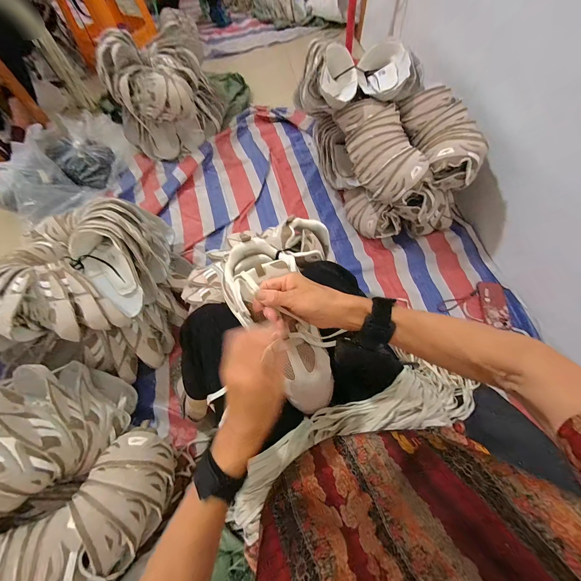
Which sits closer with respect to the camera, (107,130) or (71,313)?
(71,313)

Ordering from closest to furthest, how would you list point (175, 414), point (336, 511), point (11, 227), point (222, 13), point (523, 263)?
1. point (336, 511)
2. point (175, 414)
3. point (523, 263)
4. point (11, 227)
5. point (222, 13)

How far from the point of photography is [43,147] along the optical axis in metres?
1.04

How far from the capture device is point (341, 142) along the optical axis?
2.986 ft

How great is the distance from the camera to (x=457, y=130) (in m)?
0.73

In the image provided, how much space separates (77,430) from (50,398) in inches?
3.44

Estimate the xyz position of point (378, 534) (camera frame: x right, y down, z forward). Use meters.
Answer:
(0.076, 0.210, 0.218)

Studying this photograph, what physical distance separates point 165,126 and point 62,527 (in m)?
1.39

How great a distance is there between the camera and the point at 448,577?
0.575 feet

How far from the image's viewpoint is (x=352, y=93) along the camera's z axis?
735 mm

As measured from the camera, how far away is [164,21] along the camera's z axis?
1421mm

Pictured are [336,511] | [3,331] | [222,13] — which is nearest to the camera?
[336,511]

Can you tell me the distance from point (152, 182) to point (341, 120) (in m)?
0.82

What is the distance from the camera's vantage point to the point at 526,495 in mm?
170

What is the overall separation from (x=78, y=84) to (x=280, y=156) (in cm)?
106.5

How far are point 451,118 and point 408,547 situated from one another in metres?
0.97

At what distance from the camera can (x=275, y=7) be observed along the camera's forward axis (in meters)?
1.56

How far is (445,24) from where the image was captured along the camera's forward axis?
96.6 cm

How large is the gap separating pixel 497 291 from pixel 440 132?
1.710 feet

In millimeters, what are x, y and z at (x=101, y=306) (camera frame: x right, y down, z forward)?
(-432, 36, 577)

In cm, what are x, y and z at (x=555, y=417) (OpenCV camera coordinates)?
(22.1, 10.6, 21.1)

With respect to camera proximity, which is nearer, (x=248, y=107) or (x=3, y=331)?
(x=3, y=331)

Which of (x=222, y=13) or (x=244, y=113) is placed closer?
(x=244, y=113)
